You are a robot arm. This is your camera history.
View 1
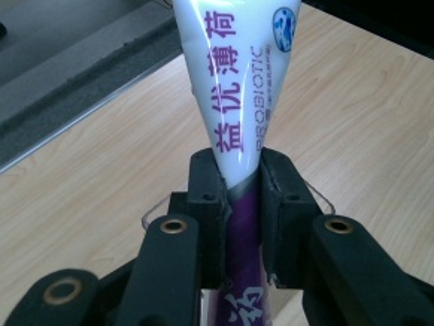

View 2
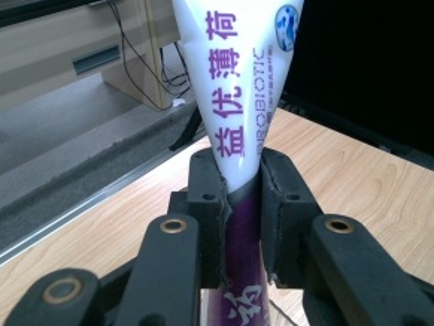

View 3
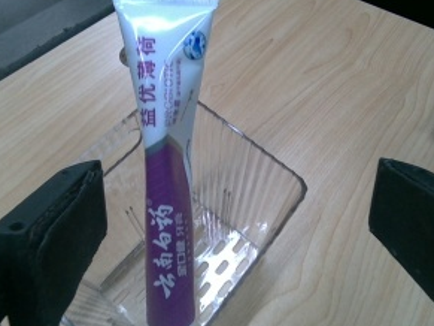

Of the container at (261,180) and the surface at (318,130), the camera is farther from the surface at (318,130).
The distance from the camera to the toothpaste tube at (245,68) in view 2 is 0.085 m.
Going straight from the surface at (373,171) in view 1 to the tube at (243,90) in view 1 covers 0.325 m.
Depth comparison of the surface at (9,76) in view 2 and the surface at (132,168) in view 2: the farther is the surface at (132,168) in view 2.
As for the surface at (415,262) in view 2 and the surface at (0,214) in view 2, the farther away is the surface at (0,214) in view 2.
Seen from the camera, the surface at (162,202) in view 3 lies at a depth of 0.152 m.
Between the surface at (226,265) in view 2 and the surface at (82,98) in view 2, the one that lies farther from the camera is the surface at (82,98) in view 2.
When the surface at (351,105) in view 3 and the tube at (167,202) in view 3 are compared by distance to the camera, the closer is the tube at (167,202) in view 3.
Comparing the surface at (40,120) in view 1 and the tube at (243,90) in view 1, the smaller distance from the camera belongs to the tube at (243,90) in view 1.
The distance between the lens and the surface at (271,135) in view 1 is 0.402 m.
